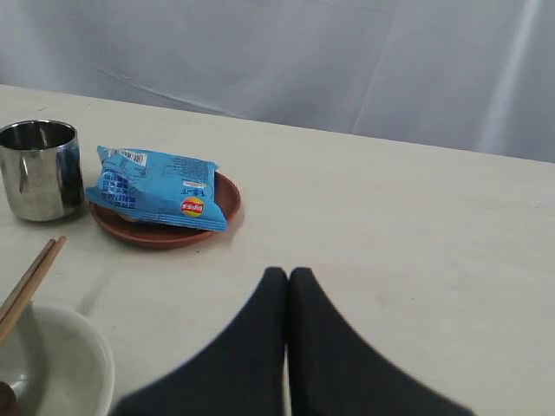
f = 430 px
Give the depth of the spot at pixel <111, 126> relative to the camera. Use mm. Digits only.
631
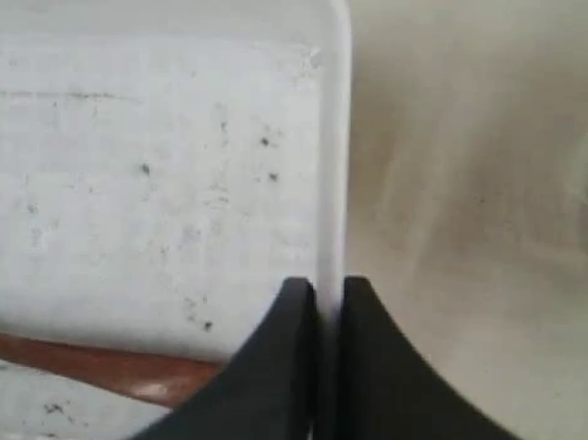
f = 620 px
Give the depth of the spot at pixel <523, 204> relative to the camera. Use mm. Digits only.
183
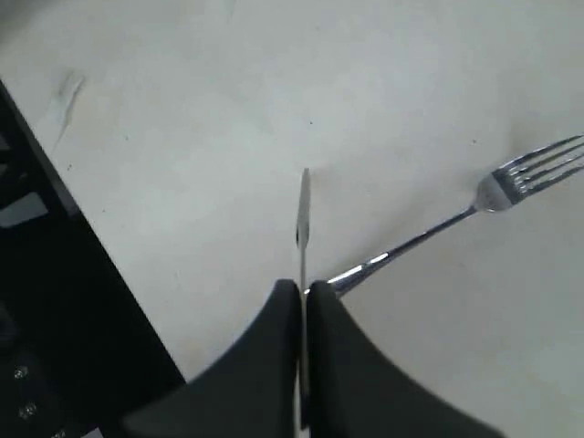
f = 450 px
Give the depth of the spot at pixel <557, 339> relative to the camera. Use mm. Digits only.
292
